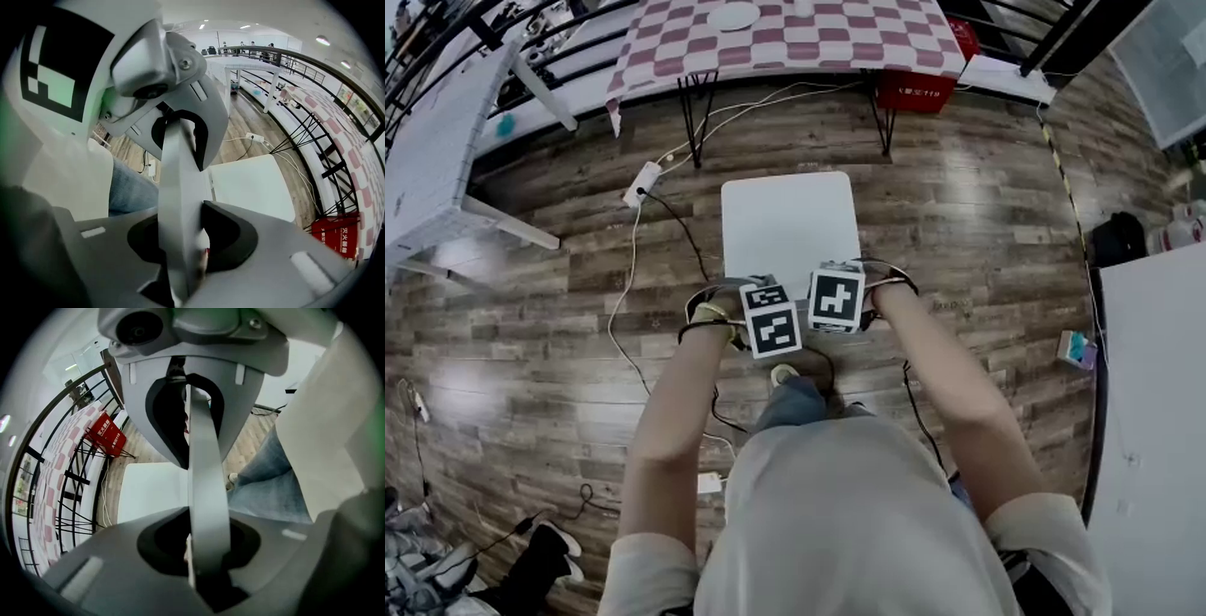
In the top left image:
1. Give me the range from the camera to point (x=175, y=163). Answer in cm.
approx. 7.9 cm
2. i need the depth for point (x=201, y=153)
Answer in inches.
approx. 3.9 in
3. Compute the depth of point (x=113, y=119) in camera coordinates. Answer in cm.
approx. 5.2 cm
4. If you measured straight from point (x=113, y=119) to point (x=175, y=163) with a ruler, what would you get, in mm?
approx. 62 mm
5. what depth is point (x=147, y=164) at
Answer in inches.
approx. 44.3 in
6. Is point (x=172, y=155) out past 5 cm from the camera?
yes
